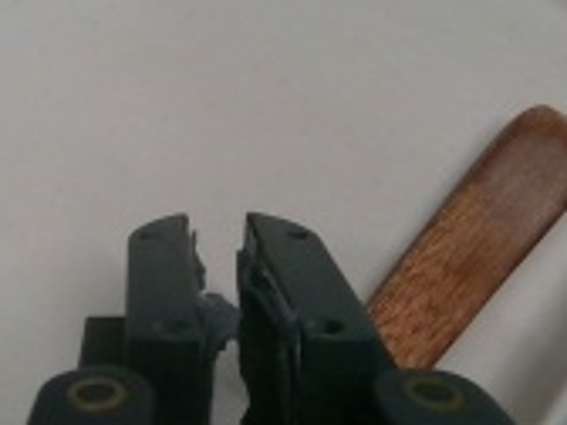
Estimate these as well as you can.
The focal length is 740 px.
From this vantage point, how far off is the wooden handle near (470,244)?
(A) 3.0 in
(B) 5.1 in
B
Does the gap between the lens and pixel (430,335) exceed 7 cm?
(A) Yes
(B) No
A
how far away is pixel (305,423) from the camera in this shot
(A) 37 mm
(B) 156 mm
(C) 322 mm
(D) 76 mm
D
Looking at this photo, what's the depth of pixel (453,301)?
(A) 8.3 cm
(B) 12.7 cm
B
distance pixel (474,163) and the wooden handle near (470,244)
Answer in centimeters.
1.8 cm.
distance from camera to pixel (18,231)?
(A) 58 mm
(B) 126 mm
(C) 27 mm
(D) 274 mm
B
